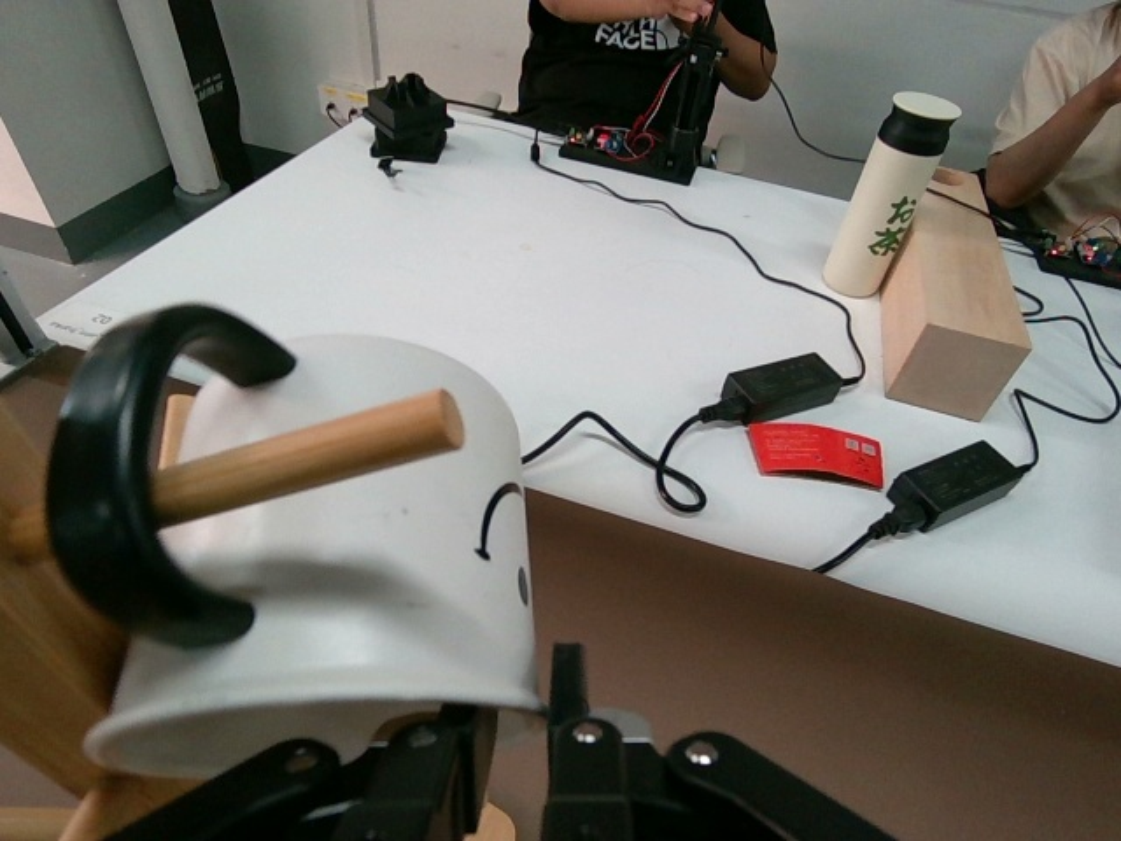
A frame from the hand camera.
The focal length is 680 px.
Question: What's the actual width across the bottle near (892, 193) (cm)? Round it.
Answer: 7 cm

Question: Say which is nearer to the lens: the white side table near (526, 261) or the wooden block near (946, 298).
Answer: the wooden block

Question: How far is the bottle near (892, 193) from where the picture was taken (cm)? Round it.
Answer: 71 cm

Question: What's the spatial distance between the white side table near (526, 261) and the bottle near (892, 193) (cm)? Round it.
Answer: 40 cm

